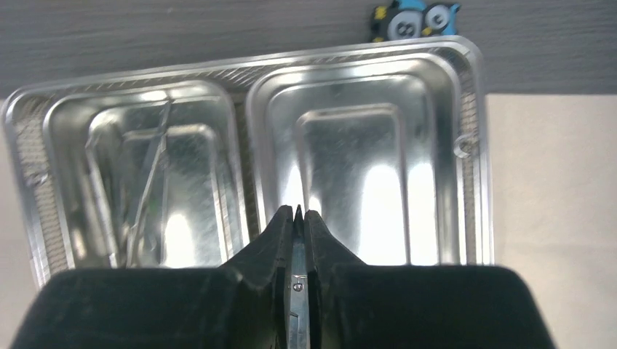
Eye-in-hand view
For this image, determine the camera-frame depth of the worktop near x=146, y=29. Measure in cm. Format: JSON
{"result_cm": 28.9}
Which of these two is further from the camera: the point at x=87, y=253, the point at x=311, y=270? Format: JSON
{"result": "point at x=87, y=253"}
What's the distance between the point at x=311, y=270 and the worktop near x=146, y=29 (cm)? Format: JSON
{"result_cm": 30.5}
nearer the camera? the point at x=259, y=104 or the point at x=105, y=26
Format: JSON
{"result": "point at x=259, y=104"}
